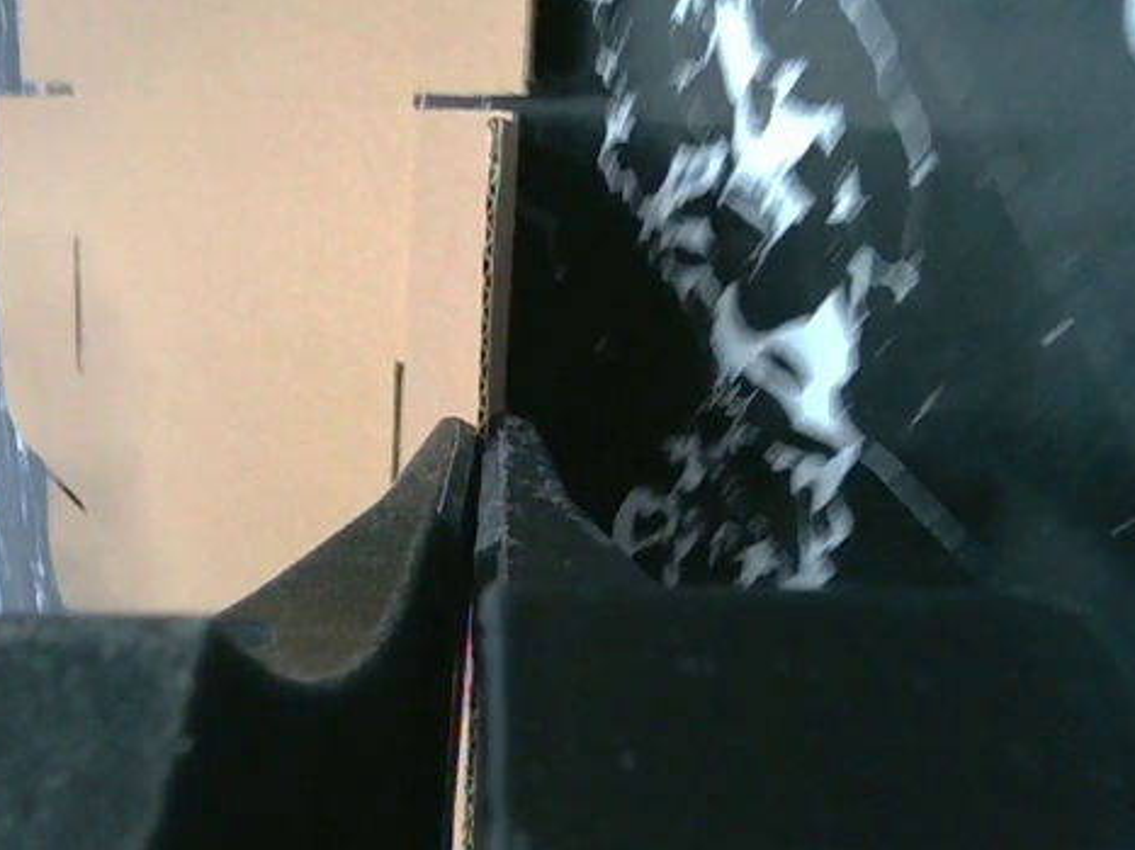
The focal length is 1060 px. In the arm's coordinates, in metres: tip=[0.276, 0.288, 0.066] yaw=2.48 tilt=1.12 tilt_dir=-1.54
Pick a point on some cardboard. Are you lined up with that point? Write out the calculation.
Cardboard: at (263, 212)
Where the gripper would land if it went straight down: (719, 402)
Offset right in the image ~ -0.172 m
Offset up in the image ~ 0.031 m
Image right, in the arm's axes = (cos(yaw), sin(yaw)) = (cos(2.48), sin(2.48)) = (-0.789, 0.614)
Image up, in the arm's axes = (-sin(yaw), cos(yaw)) = (-0.614, -0.789)
Move = offset right * image right + offset up * image up = -0.172 * (-0.789, 0.614) + 0.031 * (-0.614, -0.789) = (0.117, -0.130) m
New position = tip + move = (0.276, 0.288) + (0.117, -0.130) = (0.393, 0.158) m
Distance to move = sqrt(0.117**2 + (-0.130)**2) = 0.175 m
Lined up (within 0.02 m)? 0.175 >= 0.02, so no
